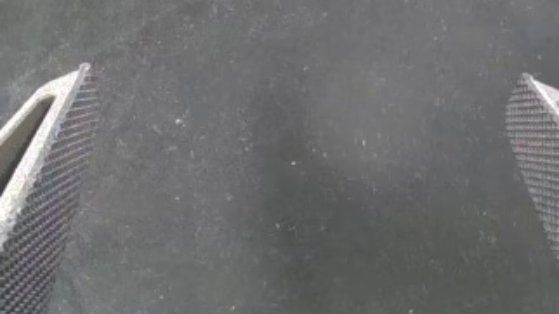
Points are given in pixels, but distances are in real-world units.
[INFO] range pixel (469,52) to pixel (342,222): 8.7 centimetres
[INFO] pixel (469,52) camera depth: 22.5 centimetres
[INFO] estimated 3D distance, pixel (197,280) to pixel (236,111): 6.2 centimetres
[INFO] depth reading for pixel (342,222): 20.1 centimetres
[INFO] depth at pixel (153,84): 21.2 centimetres
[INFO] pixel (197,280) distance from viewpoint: 19.1 centimetres
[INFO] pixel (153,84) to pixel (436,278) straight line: 12.3 centimetres
